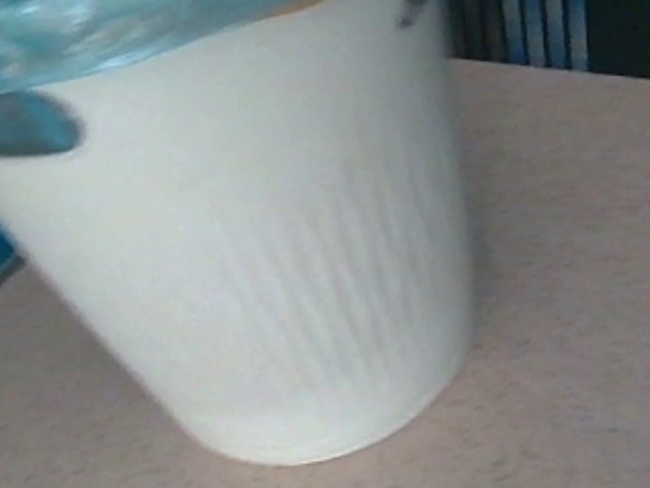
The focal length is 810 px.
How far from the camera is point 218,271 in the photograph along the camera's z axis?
33.9 cm

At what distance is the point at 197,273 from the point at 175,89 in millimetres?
89

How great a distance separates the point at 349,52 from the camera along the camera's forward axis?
0.998 ft

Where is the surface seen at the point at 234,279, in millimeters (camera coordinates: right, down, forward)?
(-39, 16, 345)

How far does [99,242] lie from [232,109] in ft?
0.282

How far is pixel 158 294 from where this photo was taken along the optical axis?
1.154ft

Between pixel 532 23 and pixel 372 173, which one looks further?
pixel 532 23

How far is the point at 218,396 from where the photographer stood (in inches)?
16.32

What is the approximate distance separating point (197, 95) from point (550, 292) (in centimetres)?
29.5

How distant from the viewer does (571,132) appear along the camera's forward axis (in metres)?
0.606

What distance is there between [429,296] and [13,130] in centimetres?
21.7

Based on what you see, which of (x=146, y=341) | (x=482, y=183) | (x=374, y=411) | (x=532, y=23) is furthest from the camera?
(x=532, y=23)

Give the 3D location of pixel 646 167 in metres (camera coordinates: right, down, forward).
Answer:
(0.220, -0.052, 0.555)

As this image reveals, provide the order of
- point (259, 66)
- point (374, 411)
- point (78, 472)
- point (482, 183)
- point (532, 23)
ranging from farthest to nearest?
point (532, 23), point (482, 183), point (78, 472), point (374, 411), point (259, 66)

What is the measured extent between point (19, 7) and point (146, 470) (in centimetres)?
31.7

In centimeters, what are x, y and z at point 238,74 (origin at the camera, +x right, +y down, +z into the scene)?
(-2.9, -5.7, 28.2)

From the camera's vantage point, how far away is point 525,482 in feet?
1.340

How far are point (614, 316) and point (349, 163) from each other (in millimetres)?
226

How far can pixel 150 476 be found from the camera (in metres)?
0.483

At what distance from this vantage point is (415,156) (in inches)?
14.41

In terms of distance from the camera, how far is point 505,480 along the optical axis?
413 mm

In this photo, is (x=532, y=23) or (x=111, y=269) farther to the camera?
(x=532, y=23)

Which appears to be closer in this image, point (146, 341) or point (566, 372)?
point (146, 341)
